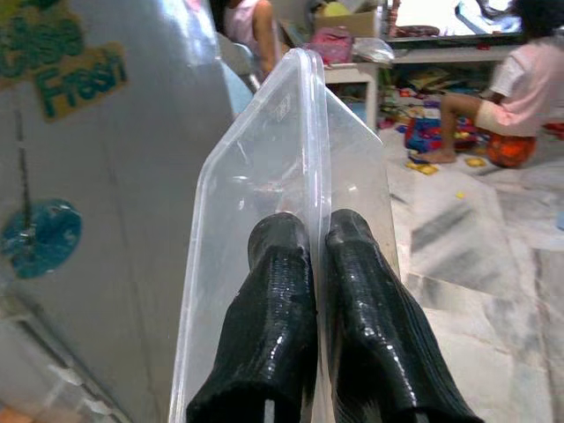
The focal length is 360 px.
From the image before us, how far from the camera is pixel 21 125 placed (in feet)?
0.986

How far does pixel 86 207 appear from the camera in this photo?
1.214 ft

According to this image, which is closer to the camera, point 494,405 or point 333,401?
point 333,401

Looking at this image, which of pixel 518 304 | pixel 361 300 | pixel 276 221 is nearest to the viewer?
pixel 361 300

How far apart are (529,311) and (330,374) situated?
117.9 centimetres

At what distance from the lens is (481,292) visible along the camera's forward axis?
1.066 meters

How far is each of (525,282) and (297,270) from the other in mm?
1263

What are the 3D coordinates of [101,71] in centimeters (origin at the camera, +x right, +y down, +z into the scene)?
(-18.9, -14.4, 37.4)

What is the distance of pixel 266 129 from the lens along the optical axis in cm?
13.9

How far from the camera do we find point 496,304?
1.028 metres

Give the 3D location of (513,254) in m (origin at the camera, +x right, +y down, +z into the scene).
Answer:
(0.758, 0.148, 1.169)

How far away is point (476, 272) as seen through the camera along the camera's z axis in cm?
112.5

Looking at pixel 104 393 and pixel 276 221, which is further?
pixel 104 393

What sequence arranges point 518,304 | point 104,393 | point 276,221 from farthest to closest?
point 518,304, point 104,393, point 276,221

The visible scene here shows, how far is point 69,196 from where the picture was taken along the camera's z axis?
35.0 cm

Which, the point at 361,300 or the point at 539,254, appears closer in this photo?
the point at 361,300

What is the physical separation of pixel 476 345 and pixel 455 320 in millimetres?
83

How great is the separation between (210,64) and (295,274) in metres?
0.596

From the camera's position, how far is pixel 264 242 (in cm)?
7.8

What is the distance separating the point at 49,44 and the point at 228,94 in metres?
0.366

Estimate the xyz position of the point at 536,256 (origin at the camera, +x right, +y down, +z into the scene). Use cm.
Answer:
(81.7, 15.4, 114.7)

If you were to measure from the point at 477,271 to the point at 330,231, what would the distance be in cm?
122.0

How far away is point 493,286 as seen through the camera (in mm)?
1075
